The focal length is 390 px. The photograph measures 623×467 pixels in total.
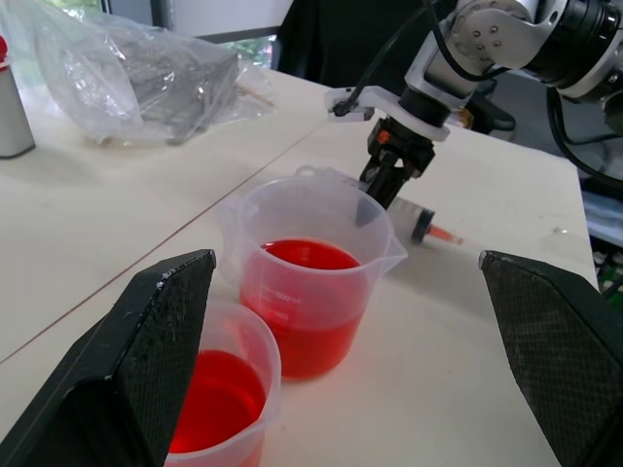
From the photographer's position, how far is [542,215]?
1.529 ft

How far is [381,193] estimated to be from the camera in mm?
348

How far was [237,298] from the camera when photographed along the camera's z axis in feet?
0.98

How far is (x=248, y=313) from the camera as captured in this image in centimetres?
19.0

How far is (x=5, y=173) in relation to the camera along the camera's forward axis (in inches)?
14.84

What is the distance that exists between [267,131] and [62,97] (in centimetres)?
24.3

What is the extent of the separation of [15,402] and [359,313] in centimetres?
20.5

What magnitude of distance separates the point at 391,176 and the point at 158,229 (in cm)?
21.4

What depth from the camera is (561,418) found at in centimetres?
6.9

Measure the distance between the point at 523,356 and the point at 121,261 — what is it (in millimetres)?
300

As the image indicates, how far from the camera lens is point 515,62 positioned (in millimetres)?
270

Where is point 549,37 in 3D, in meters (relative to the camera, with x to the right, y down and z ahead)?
(0.159, -0.134, 0.253)

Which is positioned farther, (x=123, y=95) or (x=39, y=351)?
(x=123, y=95)

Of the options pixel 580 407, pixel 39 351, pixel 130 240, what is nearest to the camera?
pixel 580 407

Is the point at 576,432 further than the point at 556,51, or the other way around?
the point at 556,51

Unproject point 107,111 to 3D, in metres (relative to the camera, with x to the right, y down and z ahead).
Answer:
(-0.198, -0.122, 0.369)

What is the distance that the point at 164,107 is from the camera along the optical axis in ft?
1.46

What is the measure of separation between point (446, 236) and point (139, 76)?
1.227 feet

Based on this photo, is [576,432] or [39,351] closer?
[576,432]

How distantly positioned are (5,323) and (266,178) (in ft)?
0.89

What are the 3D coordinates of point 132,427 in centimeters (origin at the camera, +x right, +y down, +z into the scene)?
(-2.8, 3.0, 6.0)

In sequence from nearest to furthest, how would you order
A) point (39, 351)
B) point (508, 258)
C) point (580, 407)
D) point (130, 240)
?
point (580, 407)
point (508, 258)
point (39, 351)
point (130, 240)

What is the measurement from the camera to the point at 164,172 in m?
0.42
